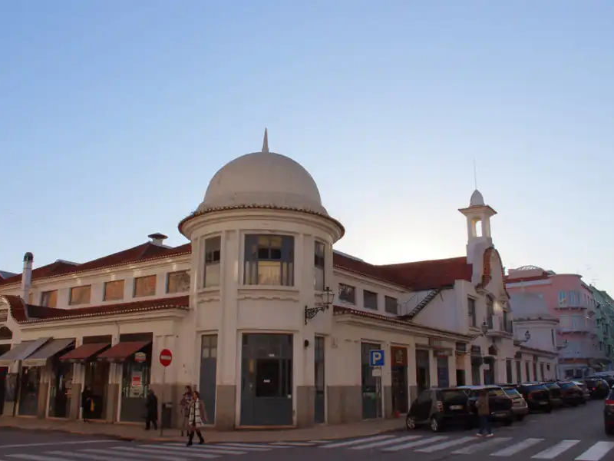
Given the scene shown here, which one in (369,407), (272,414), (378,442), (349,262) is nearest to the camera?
(378,442)

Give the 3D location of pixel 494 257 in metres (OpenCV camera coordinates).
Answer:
(14.26, 2.02, 45.23)

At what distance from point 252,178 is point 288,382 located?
8.44 meters

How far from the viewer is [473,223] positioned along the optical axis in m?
46.0

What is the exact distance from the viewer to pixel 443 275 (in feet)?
137

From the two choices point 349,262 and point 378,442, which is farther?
point 349,262

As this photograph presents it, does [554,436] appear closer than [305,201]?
Yes

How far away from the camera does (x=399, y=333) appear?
29791 millimetres

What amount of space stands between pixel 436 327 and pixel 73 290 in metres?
22.1

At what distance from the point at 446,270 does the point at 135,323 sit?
24476 mm

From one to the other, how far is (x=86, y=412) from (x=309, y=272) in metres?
11.9

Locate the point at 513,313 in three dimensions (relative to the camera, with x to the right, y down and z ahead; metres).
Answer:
(22.89, 9.14, 65.82)

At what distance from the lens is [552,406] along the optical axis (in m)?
32.8

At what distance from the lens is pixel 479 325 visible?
133ft

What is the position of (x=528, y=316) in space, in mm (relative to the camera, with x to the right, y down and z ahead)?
(24205, 9359, 64981)

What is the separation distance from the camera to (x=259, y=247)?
23728 mm

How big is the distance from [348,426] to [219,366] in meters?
5.45

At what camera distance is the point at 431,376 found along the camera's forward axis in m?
33.0

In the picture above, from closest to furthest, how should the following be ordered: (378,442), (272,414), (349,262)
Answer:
(378,442) < (272,414) < (349,262)

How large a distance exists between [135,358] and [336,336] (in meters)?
8.13

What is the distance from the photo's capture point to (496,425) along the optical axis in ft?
78.5

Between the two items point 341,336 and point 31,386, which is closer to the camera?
point 341,336

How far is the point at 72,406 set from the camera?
90.1 feet
